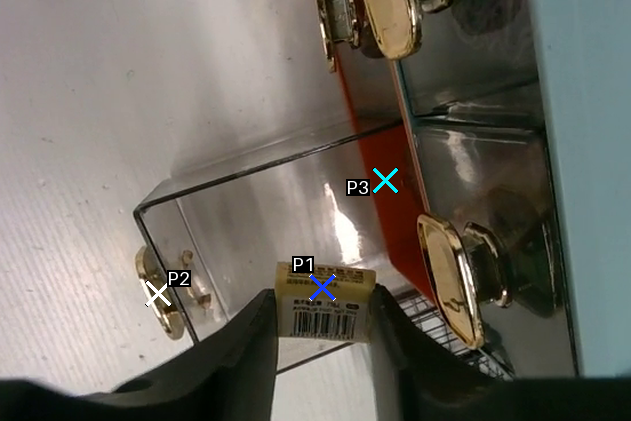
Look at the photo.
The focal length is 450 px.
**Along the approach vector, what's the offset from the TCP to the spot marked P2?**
13 mm

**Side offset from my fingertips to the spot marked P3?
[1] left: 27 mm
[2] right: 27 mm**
2

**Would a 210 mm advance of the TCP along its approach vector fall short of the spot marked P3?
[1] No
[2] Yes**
1

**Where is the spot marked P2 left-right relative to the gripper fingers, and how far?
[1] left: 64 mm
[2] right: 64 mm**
1

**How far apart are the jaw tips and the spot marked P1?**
10 mm

